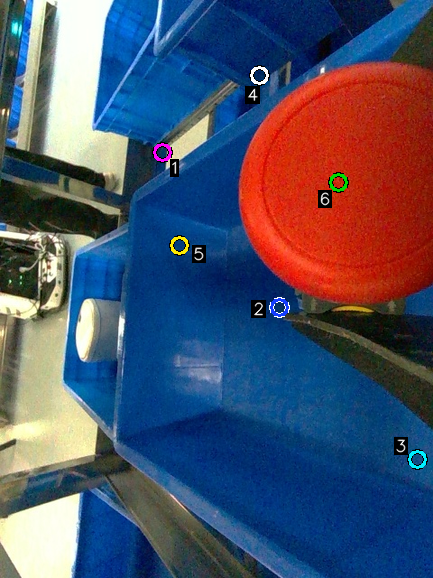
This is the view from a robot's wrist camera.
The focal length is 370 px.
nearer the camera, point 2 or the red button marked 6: the red button marked 6
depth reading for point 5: 56.0 centimeters
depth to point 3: 33.9 centimeters
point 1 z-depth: 100.1 centimeters
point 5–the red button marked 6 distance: 50.9 centimeters
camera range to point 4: 60.2 centimeters
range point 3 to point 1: 91.2 centimeters
